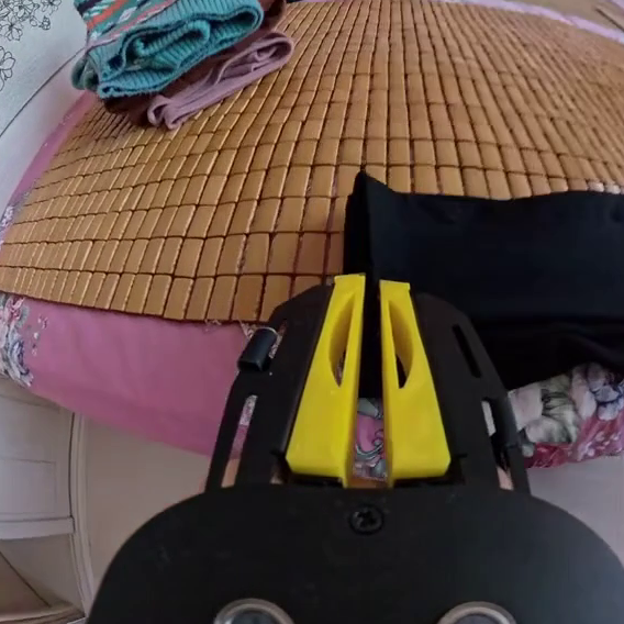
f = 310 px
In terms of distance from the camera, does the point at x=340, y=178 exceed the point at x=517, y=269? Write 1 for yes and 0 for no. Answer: 1
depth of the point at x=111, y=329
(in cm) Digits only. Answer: 30.0
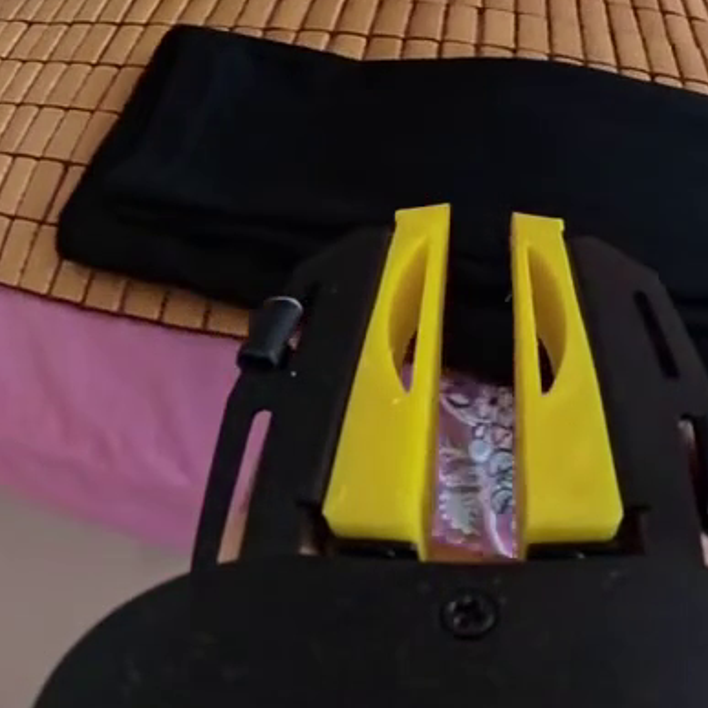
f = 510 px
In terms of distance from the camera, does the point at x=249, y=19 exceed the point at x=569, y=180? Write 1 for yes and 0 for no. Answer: 1
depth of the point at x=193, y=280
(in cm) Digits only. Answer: 27.3
